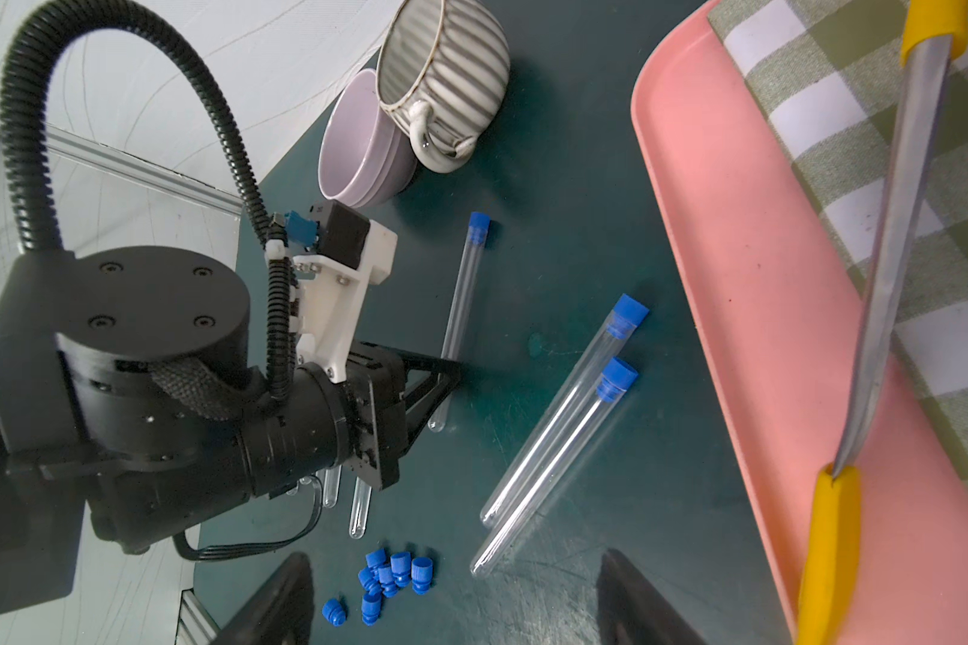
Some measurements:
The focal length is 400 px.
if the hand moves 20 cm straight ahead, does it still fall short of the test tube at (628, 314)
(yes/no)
No
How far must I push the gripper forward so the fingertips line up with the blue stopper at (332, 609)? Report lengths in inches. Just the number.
6.7
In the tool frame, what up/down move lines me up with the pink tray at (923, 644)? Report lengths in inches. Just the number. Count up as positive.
-2.2
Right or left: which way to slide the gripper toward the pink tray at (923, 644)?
right
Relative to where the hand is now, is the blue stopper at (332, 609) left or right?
left
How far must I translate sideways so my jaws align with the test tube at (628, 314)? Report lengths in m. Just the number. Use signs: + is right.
0.096
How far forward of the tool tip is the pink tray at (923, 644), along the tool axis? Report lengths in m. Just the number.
0.017
